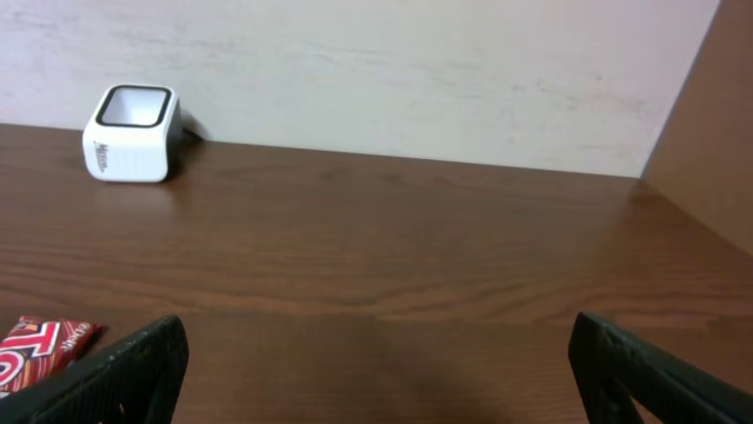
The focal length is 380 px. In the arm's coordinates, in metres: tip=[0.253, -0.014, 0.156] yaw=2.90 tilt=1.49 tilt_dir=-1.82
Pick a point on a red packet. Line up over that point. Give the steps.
Red packet: pixel (45, 343)
Going straight down, the gripper lands: below the picture
Gap right in the picture ≈ -0.200 m
Gap up in the picture ≈ 0.103 m
Picture right, in the arm's axes = (cos(yaw), sin(yaw)) = (cos(2.90), sin(2.90)) = (-0.971, 0.239)
Picture up, in the arm's axes = (-sin(yaw), cos(yaw)) = (-0.239, -0.971)
Move = gap right × picture right + gap up × picture up = -0.200 × (-0.971, 0.239) + 0.103 × (-0.239, -0.971) = (0.170, -0.148) m
New position = tip + move = (0.253, -0.014) + (0.170, -0.148) = (0.423, -0.162) m
Distance to move = √(0.170² + (-0.148)²) = 0.225 m
Lined up already (within 0.02 m)? 0.225 ≥ 0.02, so no
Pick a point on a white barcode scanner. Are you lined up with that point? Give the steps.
White barcode scanner: pixel (134, 127)
Going straight down, the gripper lands: below the picture
Gap right in the picture ≈ -0.264 m
Gap up in the picture ≈ 0.349 m
Picture right, in the arm's axes = (cos(yaw), sin(yaw)) = (cos(2.90), sin(2.90)) = (-0.971, 0.239)
Picture up, in the arm's axes = (-sin(yaw), cos(yaw)) = (-0.239, -0.971)
Move = gap right × picture right + gap up × picture up = -0.264 × (-0.971, 0.239) + 0.349 × (-0.239, -0.971) = (0.173, -0.402) m
New position = tip + move = (0.253, -0.014) + (0.173, -0.402) = (0.426, -0.416) m
Distance to move = √(0.173² + (-0.402)²) = 0.438 m
Lined up (within 0.02 m)? 0.438 ≥ 0.02, so no
